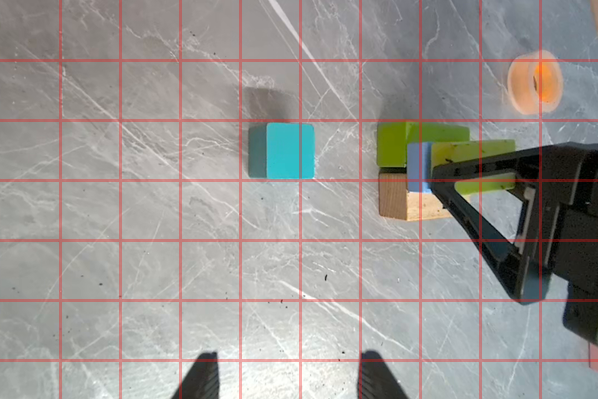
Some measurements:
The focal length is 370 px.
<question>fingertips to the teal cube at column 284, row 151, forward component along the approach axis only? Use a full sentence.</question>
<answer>Along the tool axis, the teal cube at column 284, row 151 sits beyond the tool tip by 12.7 centimeters.</answer>
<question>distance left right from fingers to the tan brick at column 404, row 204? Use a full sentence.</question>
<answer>The left/right gap between the gripper fingers and the tan brick at column 404, row 204 measures 7.9 centimeters to the right.</answer>
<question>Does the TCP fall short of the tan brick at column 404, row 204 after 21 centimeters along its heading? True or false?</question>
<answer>False</answer>
